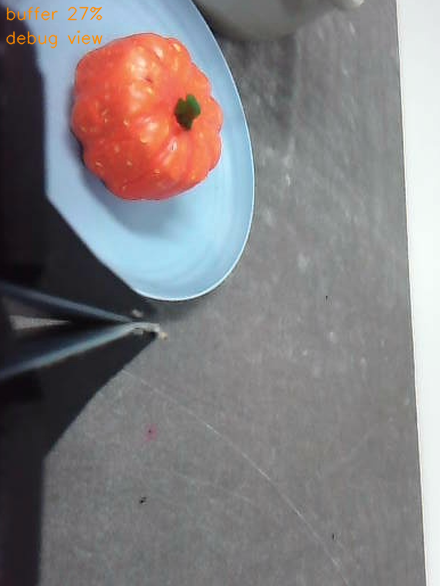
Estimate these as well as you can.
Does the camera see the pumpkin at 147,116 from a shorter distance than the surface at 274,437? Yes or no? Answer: Yes
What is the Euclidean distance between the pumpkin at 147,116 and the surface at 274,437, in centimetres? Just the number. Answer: 25.7
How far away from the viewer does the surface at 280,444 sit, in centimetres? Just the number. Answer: 40.2
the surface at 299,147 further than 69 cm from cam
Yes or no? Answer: No
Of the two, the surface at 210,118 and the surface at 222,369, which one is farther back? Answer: surface at 222,369
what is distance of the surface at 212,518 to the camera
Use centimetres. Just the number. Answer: 32.3
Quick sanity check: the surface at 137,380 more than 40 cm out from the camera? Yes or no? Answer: No
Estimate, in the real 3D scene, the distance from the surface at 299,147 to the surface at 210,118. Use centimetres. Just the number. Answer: 24.2
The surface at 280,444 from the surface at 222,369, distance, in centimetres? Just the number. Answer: 9.5
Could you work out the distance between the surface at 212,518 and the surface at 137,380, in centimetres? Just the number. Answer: 10.9
